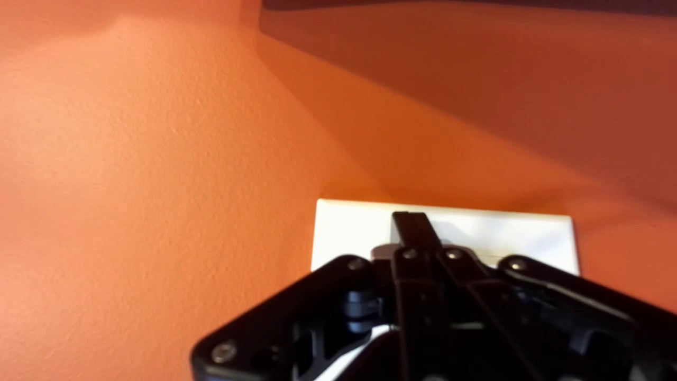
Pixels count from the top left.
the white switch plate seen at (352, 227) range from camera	18.2cm
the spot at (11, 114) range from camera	20.0cm
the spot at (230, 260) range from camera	18.0cm
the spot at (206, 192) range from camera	19.0cm
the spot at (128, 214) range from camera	18.6cm
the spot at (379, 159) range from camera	19.8cm
